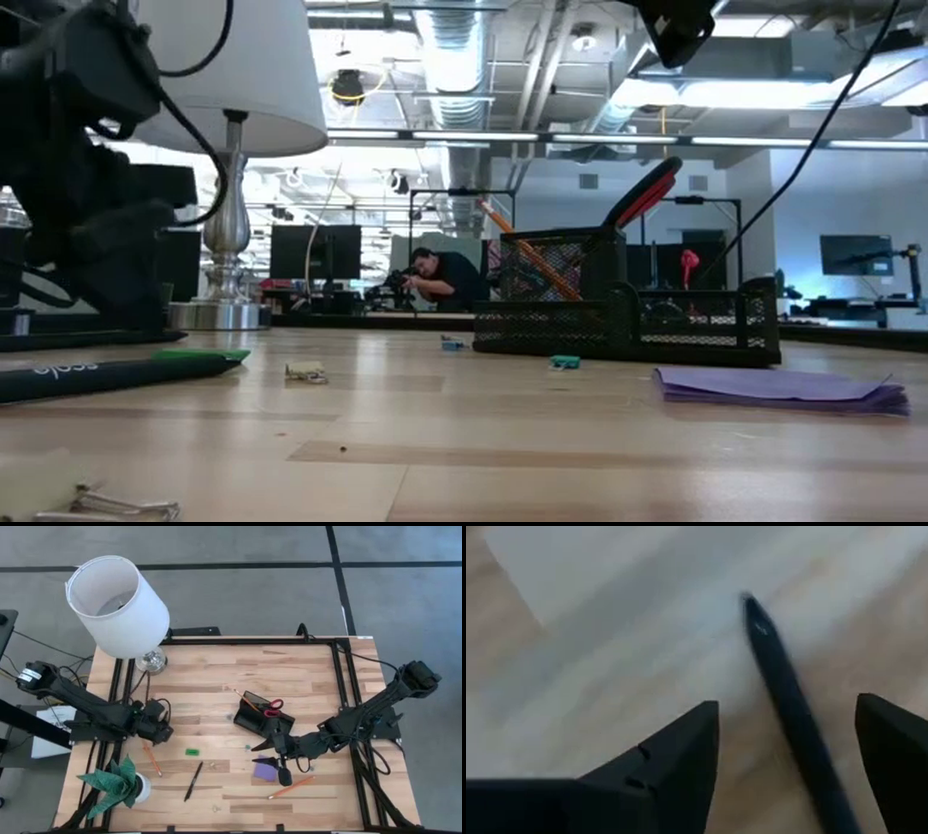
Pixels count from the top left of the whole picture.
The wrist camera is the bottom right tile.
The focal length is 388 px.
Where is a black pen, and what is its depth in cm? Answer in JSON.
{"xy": [797, 725], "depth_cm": 12.0}
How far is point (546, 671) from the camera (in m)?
0.124
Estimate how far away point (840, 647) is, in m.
0.125
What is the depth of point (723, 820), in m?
0.116
